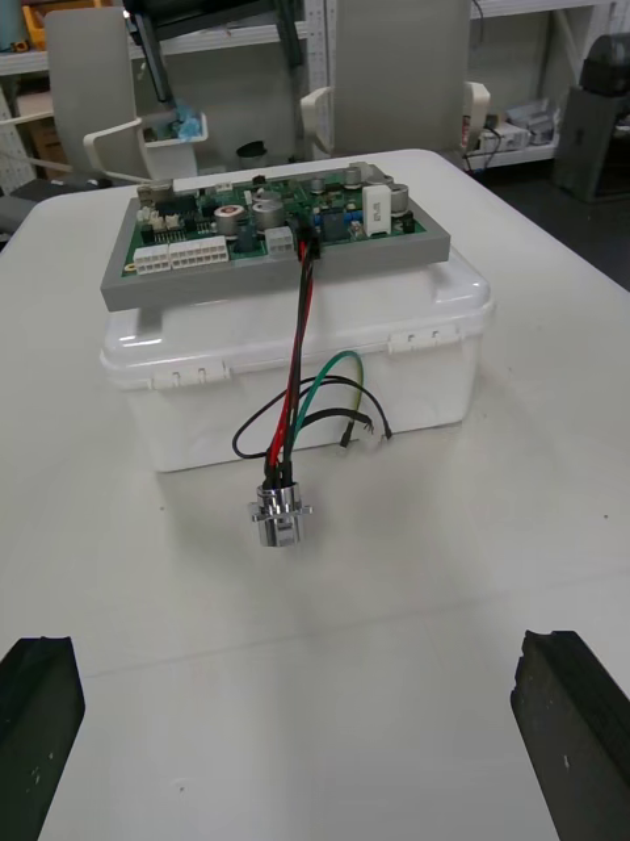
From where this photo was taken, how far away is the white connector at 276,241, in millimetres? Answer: 283 mm
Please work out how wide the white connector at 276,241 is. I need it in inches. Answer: 0.6 in
